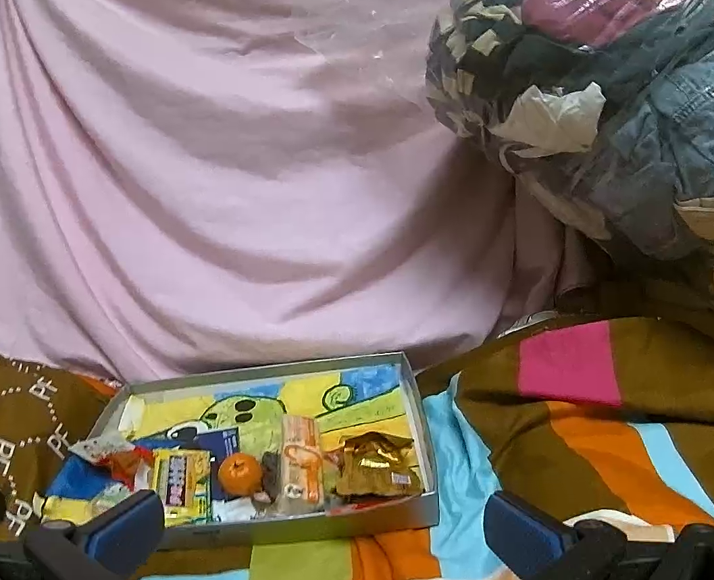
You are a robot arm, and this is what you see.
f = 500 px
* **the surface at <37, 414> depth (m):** 0.429
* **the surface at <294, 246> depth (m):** 0.606
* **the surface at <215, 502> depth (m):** 0.383
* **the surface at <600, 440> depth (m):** 0.358
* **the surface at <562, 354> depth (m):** 0.426
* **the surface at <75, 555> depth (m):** 0.066
